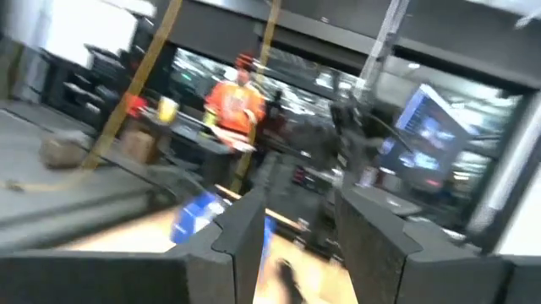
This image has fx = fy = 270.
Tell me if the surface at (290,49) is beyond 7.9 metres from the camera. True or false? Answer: false
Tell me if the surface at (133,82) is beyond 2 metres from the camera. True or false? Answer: true
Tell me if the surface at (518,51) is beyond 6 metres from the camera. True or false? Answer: false
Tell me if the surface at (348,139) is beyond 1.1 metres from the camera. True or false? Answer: false
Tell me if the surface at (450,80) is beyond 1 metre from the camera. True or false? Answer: true
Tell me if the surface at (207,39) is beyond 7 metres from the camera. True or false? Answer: false
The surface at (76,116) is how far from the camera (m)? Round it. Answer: 3.6 metres
